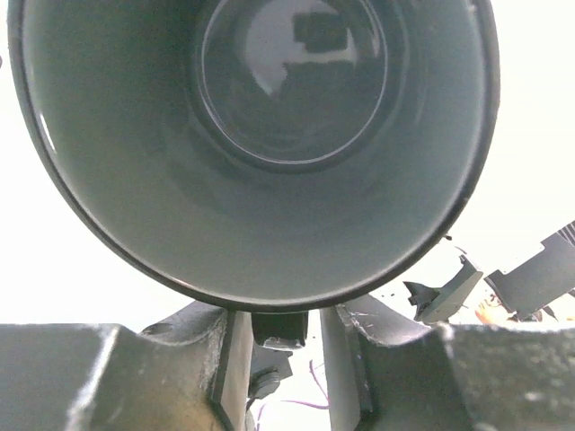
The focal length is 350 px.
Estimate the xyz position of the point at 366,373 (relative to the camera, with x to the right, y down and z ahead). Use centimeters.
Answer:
(1.3, 2.6, 5.9)

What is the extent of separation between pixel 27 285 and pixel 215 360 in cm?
43.7

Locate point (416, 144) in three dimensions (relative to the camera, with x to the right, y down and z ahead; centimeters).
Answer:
(3.5, -2.1, 9.7)

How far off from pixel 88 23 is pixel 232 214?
6.3 cm

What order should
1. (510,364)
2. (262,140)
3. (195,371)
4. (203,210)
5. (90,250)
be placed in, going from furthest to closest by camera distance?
(90,250) > (262,140) > (203,210) > (195,371) > (510,364)

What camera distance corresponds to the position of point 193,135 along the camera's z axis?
0.403 ft

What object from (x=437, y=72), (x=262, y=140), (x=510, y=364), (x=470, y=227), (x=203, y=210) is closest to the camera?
(x=510, y=364)

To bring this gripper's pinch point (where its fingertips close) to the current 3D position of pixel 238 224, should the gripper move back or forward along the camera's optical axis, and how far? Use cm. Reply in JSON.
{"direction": "back", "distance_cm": 3.9}

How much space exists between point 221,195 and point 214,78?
4.4cm

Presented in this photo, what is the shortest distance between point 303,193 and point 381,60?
0.050 meters

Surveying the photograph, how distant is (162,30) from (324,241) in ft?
0.273

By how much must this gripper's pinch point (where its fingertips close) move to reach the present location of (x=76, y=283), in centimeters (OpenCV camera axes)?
(-28.2, 6.8, 31.2)

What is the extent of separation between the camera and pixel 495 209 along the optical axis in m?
0.729

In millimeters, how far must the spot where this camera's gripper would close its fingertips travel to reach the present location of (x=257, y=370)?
358

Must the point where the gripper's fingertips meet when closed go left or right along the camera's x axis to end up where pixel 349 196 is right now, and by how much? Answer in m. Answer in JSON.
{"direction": "right", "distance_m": 0.021}

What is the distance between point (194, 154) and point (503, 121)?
28.75 inches

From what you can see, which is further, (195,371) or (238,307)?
(238,307)

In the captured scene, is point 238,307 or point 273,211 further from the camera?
point 273,211

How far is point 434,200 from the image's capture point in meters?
0.083

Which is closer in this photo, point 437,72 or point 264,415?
point 437,72

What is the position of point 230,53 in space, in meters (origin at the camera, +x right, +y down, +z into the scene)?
(-0.021, -0.058, 0.123)

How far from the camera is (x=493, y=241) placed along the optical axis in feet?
2.462

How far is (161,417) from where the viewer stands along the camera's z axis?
54 mm

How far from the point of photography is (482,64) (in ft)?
0.233

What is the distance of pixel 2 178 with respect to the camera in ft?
1.543

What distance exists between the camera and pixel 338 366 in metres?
0.093

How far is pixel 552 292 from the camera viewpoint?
79.5 centimetres
